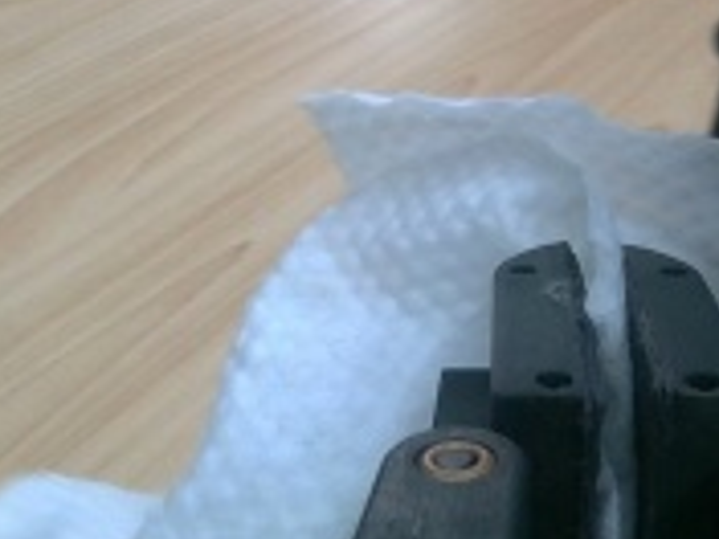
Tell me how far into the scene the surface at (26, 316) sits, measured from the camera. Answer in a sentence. The camera is 247 millimeters from the surface at (26, 316).
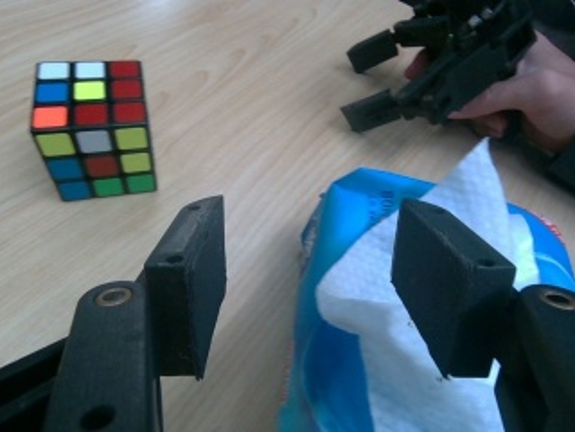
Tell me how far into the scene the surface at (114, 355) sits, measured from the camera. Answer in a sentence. The camera is 56 millimeters from the surface at (114, 355).
